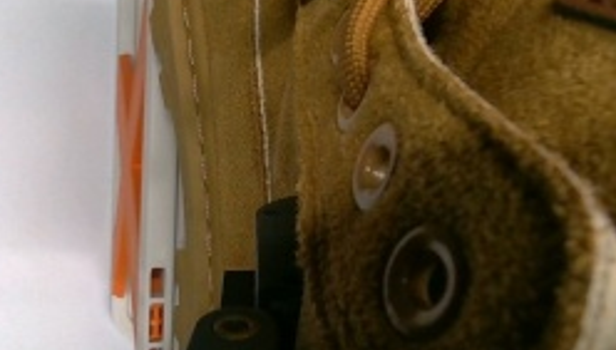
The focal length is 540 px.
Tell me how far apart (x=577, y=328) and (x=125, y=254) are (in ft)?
0.955

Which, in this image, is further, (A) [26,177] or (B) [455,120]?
(A) [26,177]

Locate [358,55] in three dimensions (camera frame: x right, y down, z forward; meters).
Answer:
(0.007, -0.018, 0.084)

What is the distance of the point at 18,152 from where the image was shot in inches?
12.11

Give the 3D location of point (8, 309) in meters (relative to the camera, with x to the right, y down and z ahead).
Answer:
(-0.177, 0.079, 0.300)

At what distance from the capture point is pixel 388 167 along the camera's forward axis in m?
0.074

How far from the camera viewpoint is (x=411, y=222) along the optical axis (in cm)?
6.8

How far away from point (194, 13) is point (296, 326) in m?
0.101

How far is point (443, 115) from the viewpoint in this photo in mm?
70

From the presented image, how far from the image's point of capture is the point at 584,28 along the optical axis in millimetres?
72

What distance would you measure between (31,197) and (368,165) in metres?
0.289

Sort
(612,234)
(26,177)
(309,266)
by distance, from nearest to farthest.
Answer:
(612,234) → (309,266) → (26,177)

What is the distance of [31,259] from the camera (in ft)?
1.007

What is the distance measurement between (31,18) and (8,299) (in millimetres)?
166

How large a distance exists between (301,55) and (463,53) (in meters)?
0.032

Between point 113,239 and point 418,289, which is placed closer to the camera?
point 418,289

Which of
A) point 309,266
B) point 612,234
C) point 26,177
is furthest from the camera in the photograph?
point 26,177

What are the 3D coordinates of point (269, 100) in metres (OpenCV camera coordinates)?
(-0.010, -0.018, 0.131)

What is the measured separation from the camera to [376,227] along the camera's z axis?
0.073 metres

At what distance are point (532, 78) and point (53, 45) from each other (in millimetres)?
312

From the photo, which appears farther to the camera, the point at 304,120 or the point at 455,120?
the point at 304,120

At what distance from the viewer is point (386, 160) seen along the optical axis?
2.97 inches

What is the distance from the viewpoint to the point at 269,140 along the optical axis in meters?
0.132
